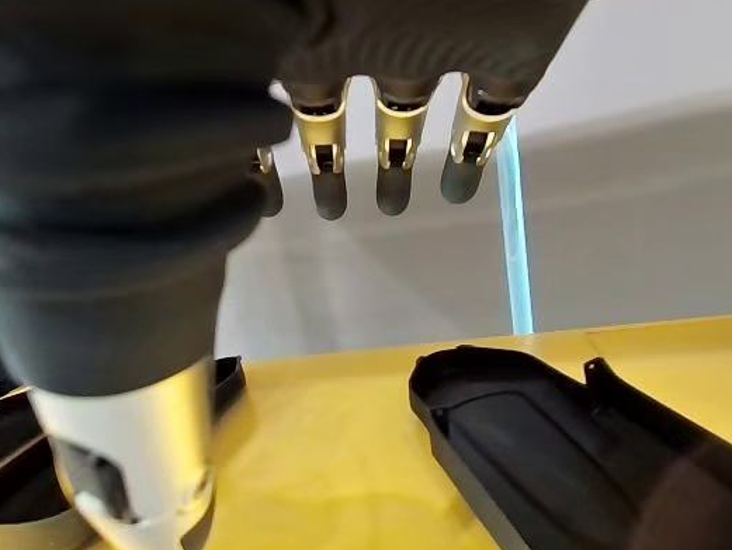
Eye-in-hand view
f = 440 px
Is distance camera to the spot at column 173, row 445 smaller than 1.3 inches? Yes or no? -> no
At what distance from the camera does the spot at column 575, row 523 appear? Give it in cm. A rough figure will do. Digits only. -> 21
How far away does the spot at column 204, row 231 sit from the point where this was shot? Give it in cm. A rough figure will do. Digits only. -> 6
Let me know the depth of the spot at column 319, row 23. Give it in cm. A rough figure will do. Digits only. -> 7
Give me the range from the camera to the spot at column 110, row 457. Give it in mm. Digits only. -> 70
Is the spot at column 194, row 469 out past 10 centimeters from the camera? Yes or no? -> no
